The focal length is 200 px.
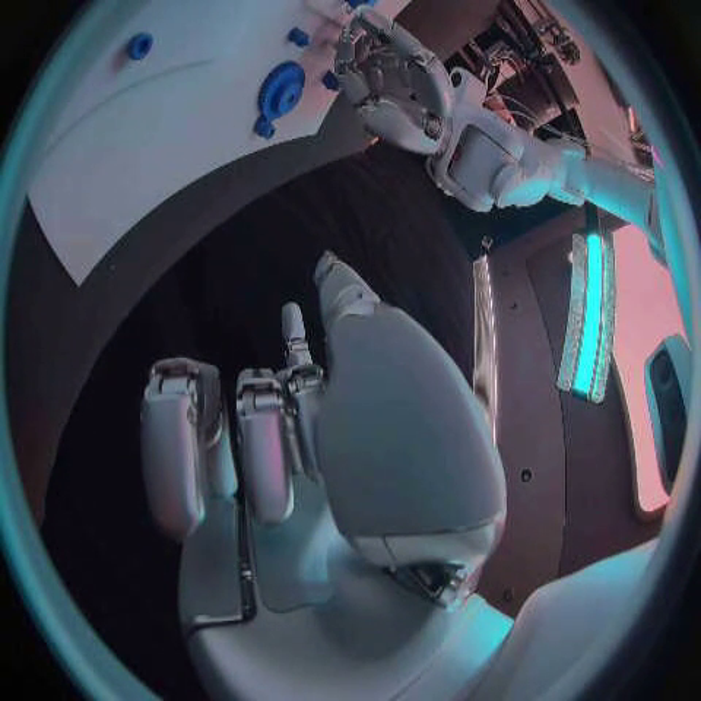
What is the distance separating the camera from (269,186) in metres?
0.31

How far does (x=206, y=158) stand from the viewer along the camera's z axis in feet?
0.46

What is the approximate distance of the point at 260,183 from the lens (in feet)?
0.92

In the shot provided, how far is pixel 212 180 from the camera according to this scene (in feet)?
0.59

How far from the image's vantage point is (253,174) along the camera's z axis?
247 mm
